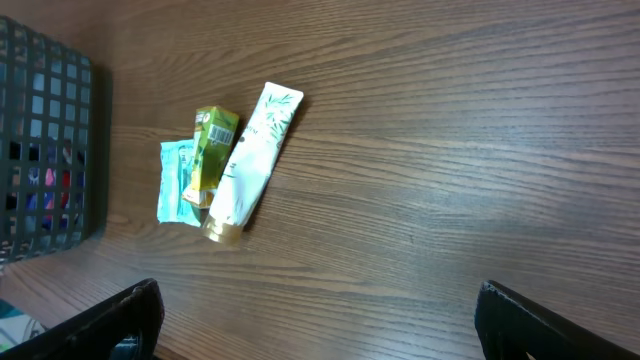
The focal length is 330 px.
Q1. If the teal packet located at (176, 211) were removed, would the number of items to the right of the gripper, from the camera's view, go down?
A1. no

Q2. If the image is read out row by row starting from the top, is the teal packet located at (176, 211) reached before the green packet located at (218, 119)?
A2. no

